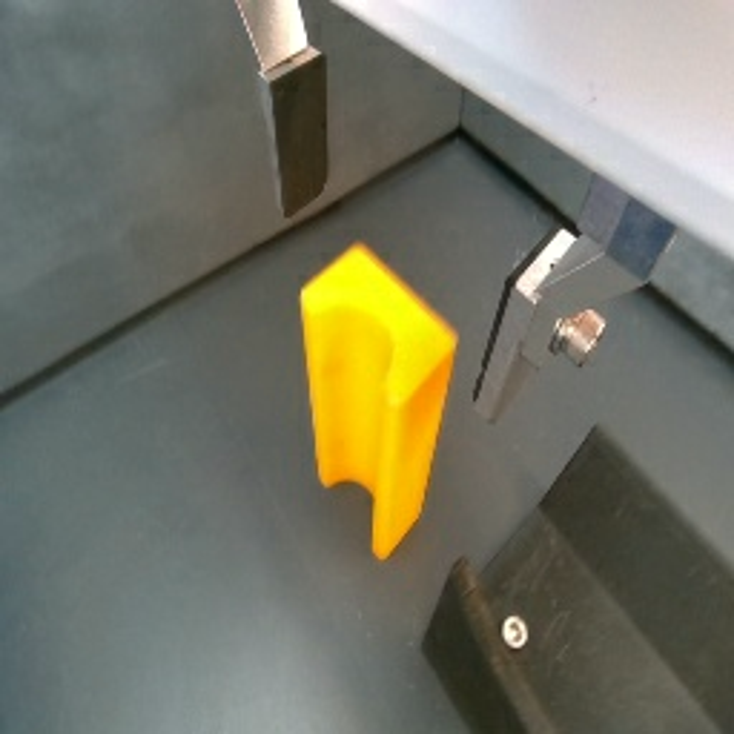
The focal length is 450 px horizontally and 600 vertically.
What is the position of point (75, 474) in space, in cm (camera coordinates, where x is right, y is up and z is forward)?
(-14.7, -4.1, 23.2)

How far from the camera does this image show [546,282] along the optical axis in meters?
0.099

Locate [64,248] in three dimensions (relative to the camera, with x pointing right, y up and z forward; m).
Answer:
(-0.167, 0.052, 0.253)

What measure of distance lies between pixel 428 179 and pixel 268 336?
165 millimetres

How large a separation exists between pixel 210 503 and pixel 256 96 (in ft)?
0.650

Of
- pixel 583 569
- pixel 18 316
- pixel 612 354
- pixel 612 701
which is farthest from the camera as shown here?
pixel 612 354

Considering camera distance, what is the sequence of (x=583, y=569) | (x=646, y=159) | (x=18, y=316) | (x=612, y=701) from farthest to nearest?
(x=18, y=316)
(x=583, y=569)
(x=612, y=701)
(x=646, y=159)

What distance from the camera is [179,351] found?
0.270 metres

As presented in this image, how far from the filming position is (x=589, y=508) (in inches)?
8.04

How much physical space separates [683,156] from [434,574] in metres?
0.176

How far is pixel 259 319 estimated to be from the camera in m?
0.282

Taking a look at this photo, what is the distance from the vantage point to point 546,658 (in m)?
0.187

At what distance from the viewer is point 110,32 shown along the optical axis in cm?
25.5

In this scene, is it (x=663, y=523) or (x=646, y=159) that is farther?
(x=663, y=523)

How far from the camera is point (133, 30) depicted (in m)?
0.260

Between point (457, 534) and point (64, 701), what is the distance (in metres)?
0.179

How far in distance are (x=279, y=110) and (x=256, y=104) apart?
19.5 cm

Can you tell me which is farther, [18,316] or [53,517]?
[18,316]

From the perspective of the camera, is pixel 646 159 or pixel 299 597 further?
pixel 299 597

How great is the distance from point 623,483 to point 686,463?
7.2cm

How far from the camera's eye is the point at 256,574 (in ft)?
0.686

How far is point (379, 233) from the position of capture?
12.62 inches

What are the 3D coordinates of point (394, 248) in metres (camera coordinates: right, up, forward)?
(0.025, 0.064, 0.314)
